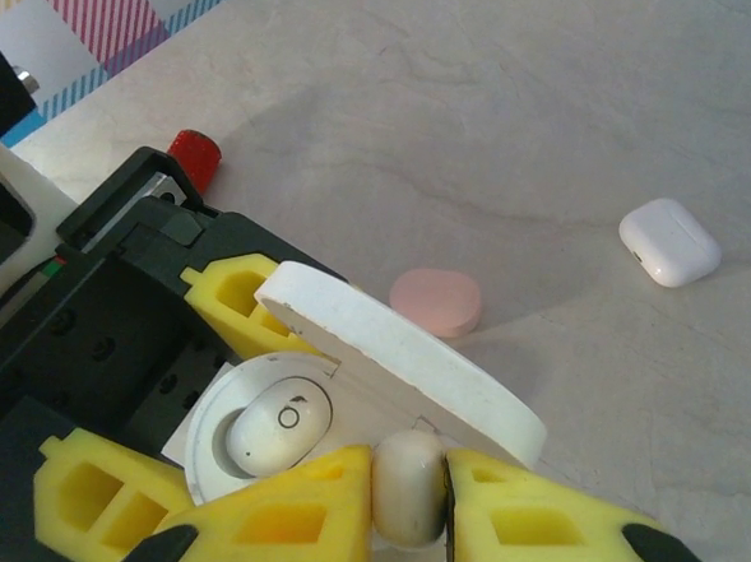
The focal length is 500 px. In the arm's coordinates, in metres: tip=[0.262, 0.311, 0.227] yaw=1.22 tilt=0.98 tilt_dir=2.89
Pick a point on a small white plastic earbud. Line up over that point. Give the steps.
Small white plastic earbud: at (408, 469)
Going straight down, the gripper lands at: (410, 474)
Gap right in the picture ~ 0.002 m
Gap up in the picture ~ -0.002 m
Picture right, in the arm's axes = (cos(yaw), sin(yaw)) = (cos(1.22), sin(1.22)) = (0.344, 0.939)
Picture up, in the arm's axes = (-sin(yaw), cos(yaw)) = (-0.939, 0.344)
Move = gap right * picture right + gap up * picture up = 0.002 * (0.344, 0.939) + (-0.002) * (-0.939, 0.344) = (0.003, 0.001) m
New position = tip + move = (0.262, 0.311) + (0.003, 0.001) = (0.265, 0.312) m
Distance to move = sqrt(0.003**2 + 0.001**2) = 0.003 m
Lined up to begin with (within 0.02 m)? 0.003 < 0.02, so yes
